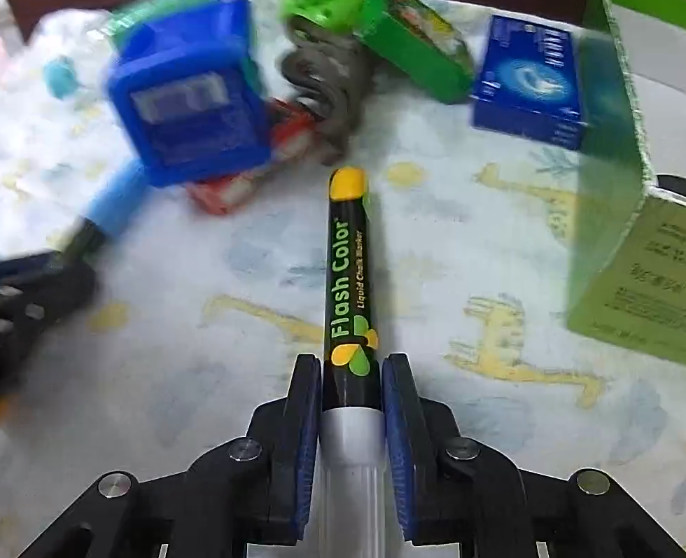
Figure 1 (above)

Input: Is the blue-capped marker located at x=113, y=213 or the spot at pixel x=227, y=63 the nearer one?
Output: spot at pixel x=227, y=63
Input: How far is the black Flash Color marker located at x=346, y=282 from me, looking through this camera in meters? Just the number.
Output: 0.13
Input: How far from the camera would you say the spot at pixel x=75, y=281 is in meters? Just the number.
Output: 0.14
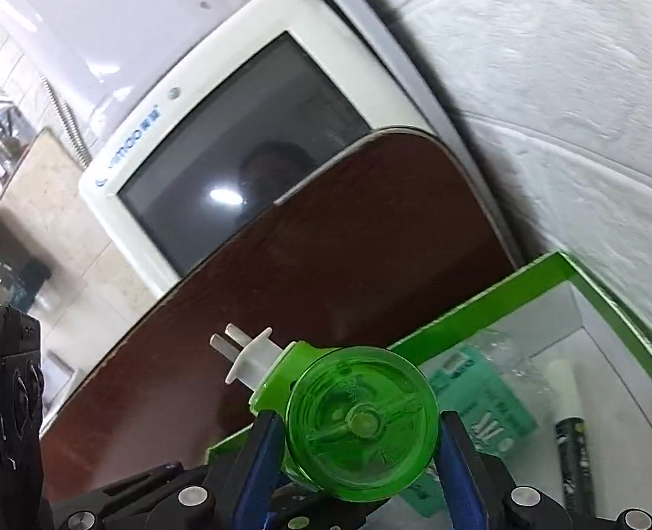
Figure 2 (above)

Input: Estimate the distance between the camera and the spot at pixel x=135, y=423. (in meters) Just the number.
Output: 0.27
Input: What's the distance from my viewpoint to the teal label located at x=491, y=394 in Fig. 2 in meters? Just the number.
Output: 0.17
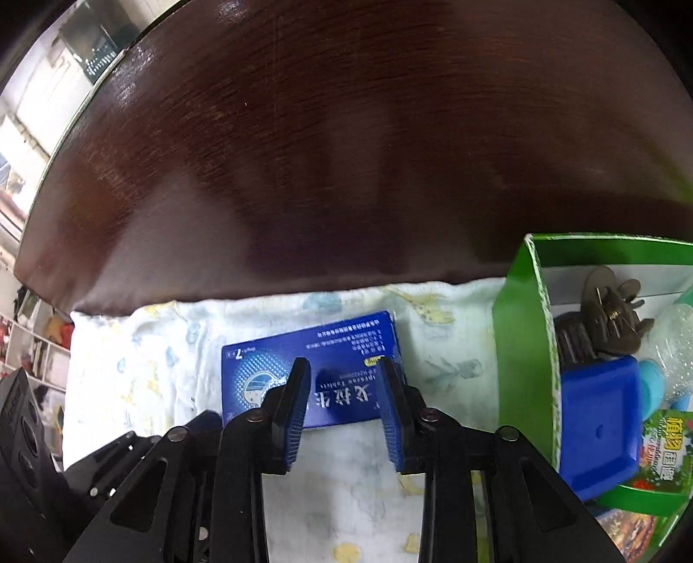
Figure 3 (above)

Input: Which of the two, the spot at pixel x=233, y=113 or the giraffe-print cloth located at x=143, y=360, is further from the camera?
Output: giraffe-print cloth located at x=143, y=360
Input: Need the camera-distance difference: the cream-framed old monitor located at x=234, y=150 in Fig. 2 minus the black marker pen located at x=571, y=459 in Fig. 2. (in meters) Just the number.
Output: 0.09
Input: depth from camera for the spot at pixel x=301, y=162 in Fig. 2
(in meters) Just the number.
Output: 0.24
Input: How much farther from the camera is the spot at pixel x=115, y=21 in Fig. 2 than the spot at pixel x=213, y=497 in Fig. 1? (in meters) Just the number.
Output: 0.17
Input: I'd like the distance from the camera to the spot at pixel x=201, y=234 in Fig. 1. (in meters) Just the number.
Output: 0.17
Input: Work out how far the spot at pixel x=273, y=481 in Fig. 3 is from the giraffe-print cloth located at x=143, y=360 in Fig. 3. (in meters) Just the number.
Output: 0.17
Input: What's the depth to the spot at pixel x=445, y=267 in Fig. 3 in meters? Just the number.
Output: 0.14
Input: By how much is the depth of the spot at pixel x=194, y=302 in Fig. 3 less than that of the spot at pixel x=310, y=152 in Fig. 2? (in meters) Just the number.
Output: 0.06
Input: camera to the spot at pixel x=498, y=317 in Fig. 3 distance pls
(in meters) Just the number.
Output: 0.13
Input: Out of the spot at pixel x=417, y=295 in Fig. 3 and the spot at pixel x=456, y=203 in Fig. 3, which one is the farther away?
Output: spot at pixel x=417, y=295 in Fig. 3
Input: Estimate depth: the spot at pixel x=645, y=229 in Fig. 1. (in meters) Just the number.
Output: 0.08
